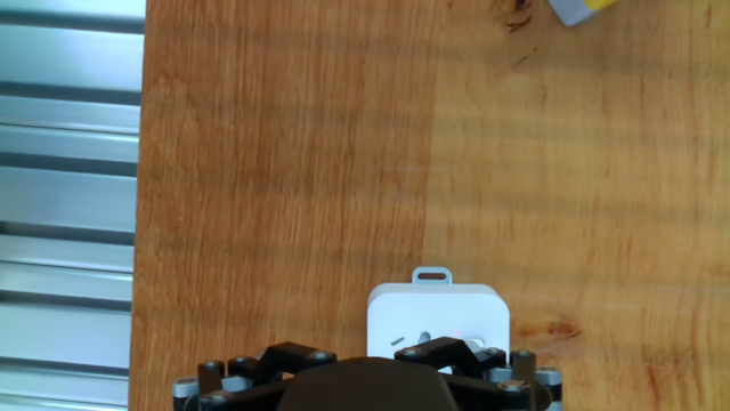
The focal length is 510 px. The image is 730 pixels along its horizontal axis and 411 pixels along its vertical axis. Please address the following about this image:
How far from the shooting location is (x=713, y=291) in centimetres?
29.1

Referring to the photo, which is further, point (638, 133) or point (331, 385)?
point (638, 133)

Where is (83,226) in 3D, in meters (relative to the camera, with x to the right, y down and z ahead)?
(-0.164, 0.008, 0.297)

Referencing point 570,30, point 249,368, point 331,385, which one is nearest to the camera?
point 331,385

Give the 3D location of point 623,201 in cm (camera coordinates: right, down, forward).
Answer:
(14.2, -0.6, 28.8)

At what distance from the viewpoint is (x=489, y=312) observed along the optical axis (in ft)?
0.871

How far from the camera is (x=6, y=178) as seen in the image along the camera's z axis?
296 millimetres

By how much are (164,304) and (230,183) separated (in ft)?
0.262

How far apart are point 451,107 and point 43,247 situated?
0.809ft

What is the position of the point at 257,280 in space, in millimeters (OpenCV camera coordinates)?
(-64, 39, 295)

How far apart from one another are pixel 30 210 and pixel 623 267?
1.114ft

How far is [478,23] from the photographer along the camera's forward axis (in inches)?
11.16

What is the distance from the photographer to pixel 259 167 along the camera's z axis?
0.291 m

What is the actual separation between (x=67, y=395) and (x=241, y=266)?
130 millimetres

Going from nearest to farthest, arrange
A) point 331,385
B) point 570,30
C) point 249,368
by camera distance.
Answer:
point 331,385 < point 249,368 < point 570,30

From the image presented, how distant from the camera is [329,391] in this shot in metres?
0.118

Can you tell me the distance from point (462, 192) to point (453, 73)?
2.59 inches

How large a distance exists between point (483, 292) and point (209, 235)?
0.155 meters

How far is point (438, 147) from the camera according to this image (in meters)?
0.288

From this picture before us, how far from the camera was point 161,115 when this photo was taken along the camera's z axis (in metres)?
0.290

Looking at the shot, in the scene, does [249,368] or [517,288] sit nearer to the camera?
[249,368]

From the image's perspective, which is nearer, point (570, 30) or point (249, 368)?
point (249, 368)

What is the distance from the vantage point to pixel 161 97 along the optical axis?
0.290m
